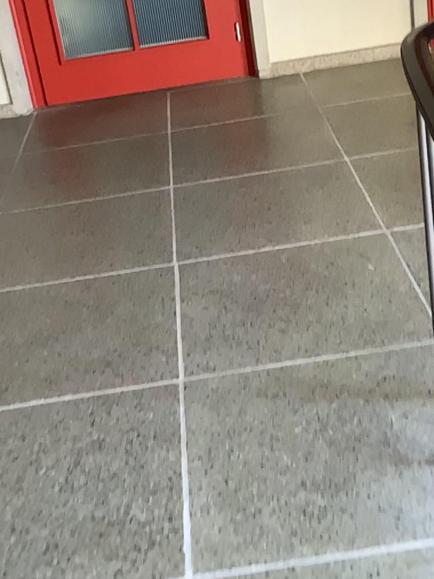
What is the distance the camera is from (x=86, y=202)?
145 inches

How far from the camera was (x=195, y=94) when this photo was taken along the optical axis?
4.70 m

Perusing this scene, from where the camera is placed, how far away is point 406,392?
2346mm

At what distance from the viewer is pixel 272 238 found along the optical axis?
3.17 m

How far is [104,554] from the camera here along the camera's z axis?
200cm

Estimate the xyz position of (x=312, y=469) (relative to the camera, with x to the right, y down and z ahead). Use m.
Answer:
(0.21, 0.39, 2.14)

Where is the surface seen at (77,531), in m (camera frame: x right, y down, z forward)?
(-0.29, 0.50, 2.07)

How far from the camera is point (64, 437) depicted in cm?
236

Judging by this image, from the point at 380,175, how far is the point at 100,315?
4.07ft

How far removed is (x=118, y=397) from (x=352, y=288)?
0.77m

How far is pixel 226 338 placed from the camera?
8.76 feet

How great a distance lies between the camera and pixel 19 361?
8.89ft

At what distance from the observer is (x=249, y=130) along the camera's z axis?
4132 millimetres

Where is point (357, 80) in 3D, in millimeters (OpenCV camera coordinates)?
(678, -1003, 4575)
